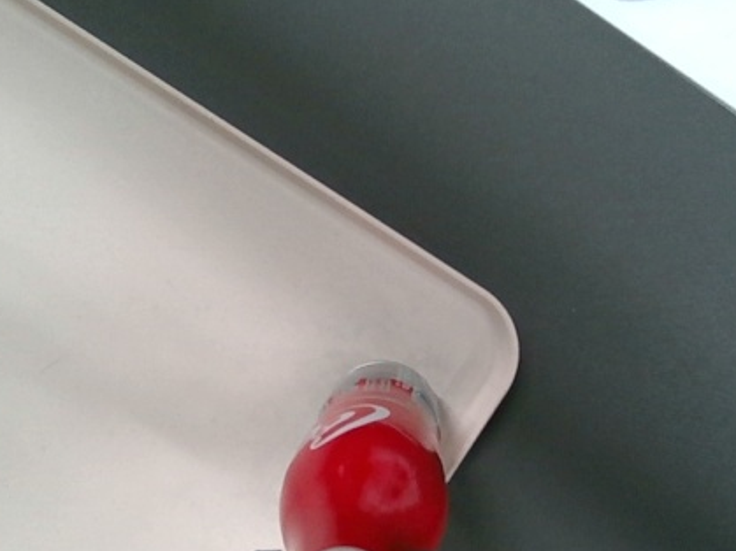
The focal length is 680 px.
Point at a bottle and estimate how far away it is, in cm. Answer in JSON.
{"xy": [364, 502], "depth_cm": 17.1}
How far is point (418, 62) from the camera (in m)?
0.335
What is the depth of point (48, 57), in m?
0.336
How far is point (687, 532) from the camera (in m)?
0.329
